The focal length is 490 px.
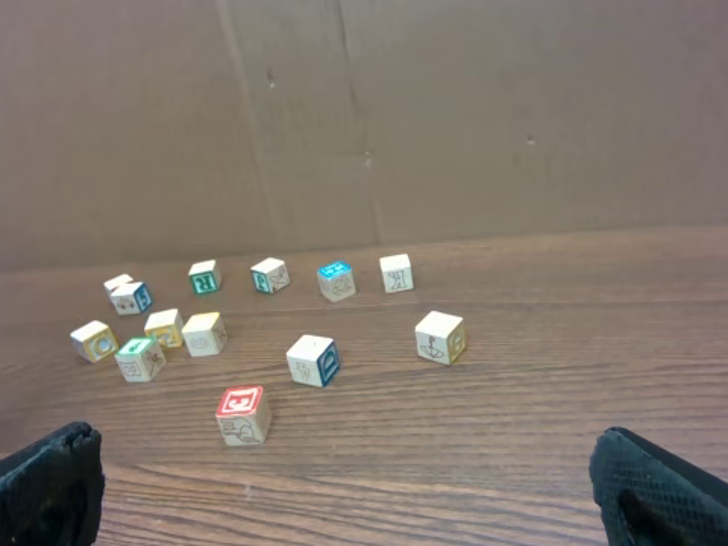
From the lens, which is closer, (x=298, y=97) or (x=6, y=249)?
(x=298, y=97)

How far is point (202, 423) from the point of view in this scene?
0.391 meters

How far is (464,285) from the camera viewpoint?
0.515m

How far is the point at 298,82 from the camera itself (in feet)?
1.912

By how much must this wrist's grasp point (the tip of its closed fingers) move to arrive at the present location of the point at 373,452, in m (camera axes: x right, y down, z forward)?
(0.008, 0.087, 0.238)

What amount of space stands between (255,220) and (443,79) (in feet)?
1.029

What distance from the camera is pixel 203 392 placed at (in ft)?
1.406

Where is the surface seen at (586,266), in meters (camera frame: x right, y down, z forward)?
(0.228, -0.007, 0.506)

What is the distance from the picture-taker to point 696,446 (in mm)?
293

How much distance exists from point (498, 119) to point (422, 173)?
0.106m

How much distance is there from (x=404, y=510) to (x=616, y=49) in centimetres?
47.8

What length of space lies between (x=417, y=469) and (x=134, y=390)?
0.279 meters

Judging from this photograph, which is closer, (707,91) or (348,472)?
(348,472)

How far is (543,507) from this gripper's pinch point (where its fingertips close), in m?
0.229

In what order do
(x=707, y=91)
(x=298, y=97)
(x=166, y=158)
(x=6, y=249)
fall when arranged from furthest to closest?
(x=6, y=249) > (x=166, y=158) > (x=298, y=97) > (x=707, y=91)

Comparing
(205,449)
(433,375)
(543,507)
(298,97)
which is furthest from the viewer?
(298,97)

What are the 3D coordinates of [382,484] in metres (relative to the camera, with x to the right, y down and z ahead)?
(0.012, 0.133, 0.309)

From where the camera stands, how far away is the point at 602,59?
50.1 cm

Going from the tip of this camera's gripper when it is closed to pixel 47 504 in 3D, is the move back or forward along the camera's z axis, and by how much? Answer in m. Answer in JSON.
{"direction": "back", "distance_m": 0.019}

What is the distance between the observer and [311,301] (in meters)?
0.546

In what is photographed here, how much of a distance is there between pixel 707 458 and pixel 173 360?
1.430 feet

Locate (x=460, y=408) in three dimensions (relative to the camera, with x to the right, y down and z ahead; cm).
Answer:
(6.9, 9.8, 35.6)

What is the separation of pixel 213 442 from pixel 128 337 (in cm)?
23.6

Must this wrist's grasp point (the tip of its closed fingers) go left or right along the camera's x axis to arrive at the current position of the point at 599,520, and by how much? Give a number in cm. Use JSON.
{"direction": "right", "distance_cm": 12.7}

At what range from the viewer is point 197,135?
0.649 metres

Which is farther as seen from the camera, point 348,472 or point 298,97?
point 298,97

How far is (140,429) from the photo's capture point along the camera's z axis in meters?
0.397
